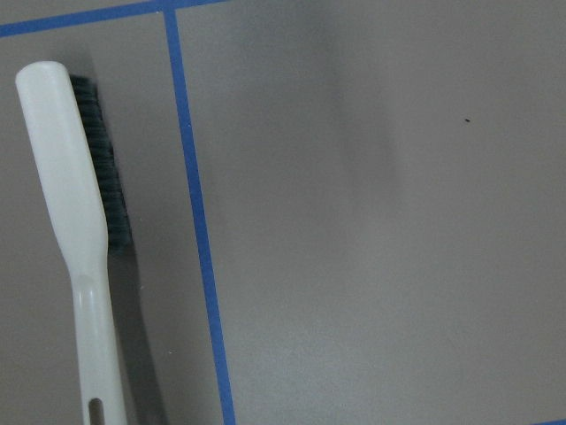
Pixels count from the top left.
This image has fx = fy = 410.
Query: What depth would a depth sensor at the camera report for pixel (x=346, y=231)?
a. 343 millimetres b. 155 millimetres c. 230 millimetres
Result: a
Query: Please determine how far apart pixel (x=415, y=142) and pixel (x=416, y=410) are.
a. 349 millimetres b. 225 millimetres
Result: b
Query: i need the depth for pixel (x=415, y=142)
a. 559 millimetres b. 914 millimetres c. 1493 millimetres d. 342 millimetres
Result: d
